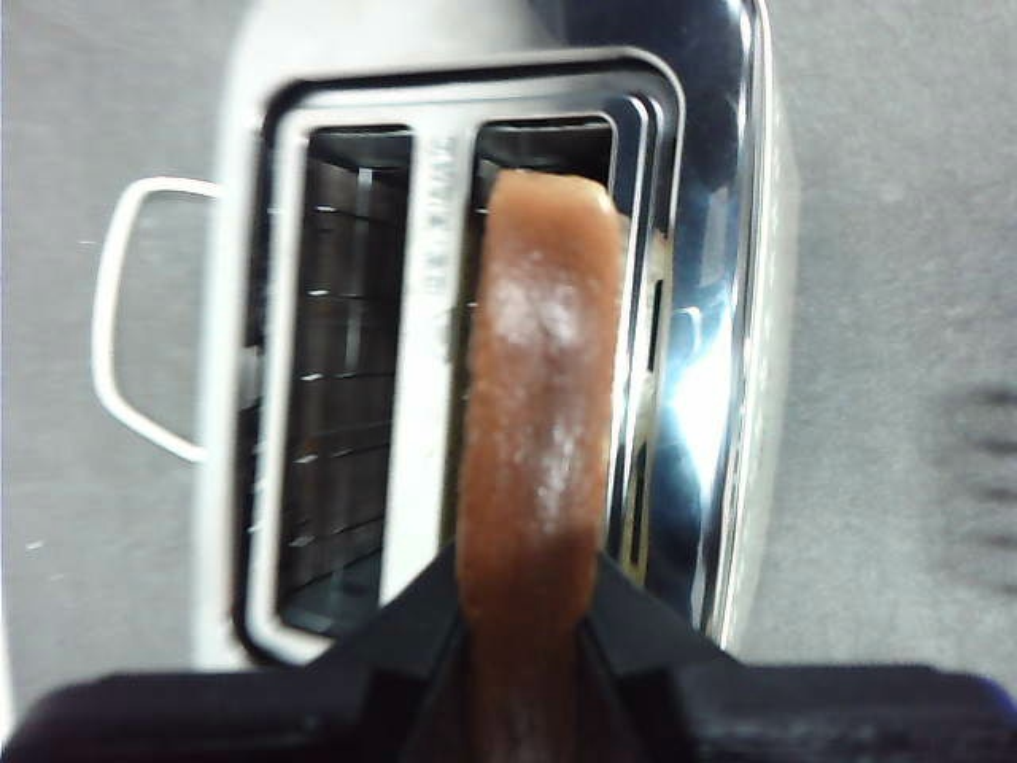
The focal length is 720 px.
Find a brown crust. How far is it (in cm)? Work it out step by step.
Location: (541, 415)
Edge pixels: (461, 463), (604, 475)
Apparent span = √((604 - 461)² + (475 - 463)²) = 144 px
True span ≈ 1.7 cm
Distance = focal length × true span / apparent span = 720 × 1.7 / 144 = 8.5 cm
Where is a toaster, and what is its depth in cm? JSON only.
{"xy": [715, 318], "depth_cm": 15.9}
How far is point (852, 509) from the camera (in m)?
0.314
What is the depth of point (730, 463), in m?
0.162
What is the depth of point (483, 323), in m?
0.083
